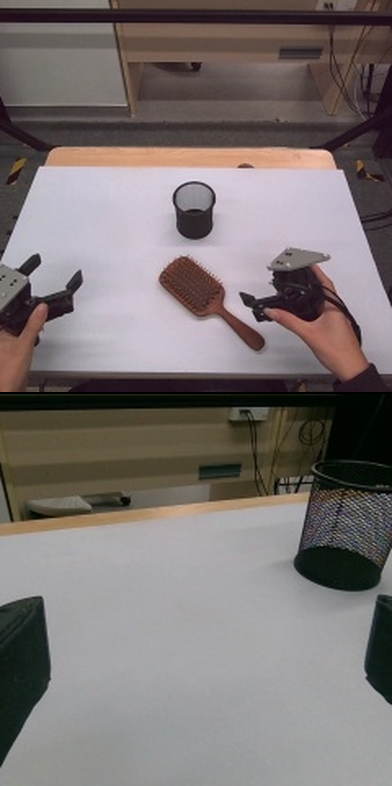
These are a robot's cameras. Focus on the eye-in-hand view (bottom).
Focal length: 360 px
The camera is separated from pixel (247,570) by 36 centimeters.
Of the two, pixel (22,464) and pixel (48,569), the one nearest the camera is pixel (48,569).
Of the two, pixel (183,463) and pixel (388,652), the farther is pixel (183,463).
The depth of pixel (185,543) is 41 centimeters.
